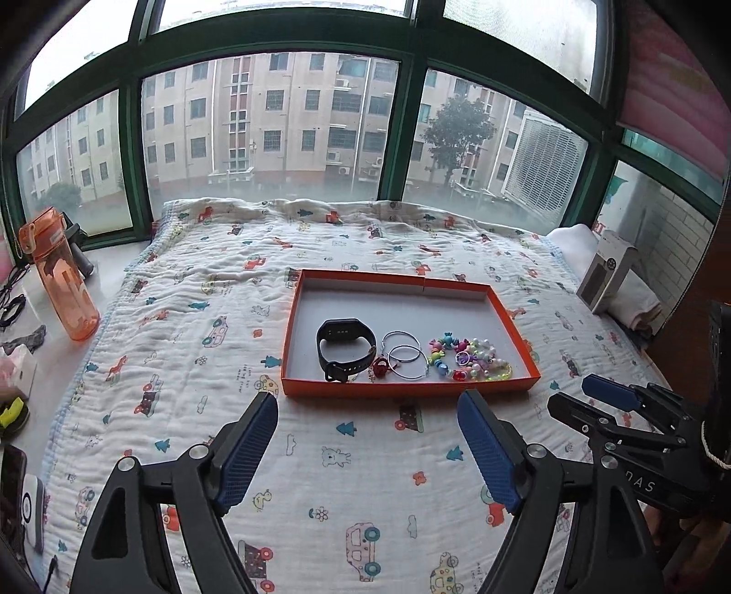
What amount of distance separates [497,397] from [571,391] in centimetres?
13.8

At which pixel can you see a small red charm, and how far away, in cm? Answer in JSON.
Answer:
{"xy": [380, 366], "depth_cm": 30.7}

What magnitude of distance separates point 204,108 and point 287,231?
0.348 meters

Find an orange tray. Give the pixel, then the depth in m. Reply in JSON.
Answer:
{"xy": [402, 389], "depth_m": 0.273}

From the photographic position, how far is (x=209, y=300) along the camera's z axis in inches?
14.30

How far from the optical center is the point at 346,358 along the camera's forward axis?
320 mm

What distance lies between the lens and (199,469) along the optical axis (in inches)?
2.44

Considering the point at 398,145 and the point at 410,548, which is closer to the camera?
the point at 410,548

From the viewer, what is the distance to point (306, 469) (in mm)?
219

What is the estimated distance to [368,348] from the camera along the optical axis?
33.6 centimetres

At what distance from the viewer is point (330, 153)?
525mm

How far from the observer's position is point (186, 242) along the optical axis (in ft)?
1.496

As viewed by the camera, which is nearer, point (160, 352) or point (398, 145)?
point (160, 352)

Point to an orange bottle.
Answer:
[60,274]

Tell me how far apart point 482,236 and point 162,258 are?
69.7cm

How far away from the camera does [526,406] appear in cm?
29.4

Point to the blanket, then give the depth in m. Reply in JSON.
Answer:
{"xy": [320, 457], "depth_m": 0.229}

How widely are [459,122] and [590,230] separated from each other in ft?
1.761

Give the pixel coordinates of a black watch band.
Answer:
(344, 343)

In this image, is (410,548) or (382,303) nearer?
(410,548)

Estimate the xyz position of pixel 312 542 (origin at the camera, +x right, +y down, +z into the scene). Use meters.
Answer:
(-0.043, 0.180, 0.169)

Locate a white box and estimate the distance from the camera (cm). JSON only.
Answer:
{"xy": [606, 270], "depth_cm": 42.7}

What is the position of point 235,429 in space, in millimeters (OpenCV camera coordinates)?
(-44, 38, 82)
